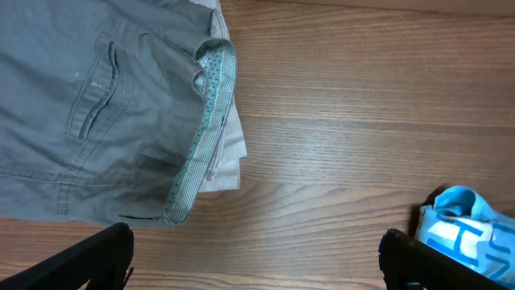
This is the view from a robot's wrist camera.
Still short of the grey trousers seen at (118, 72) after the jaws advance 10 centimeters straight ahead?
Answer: yes
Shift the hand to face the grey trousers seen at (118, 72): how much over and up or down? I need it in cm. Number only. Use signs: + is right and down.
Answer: (-15.1, -2.0)
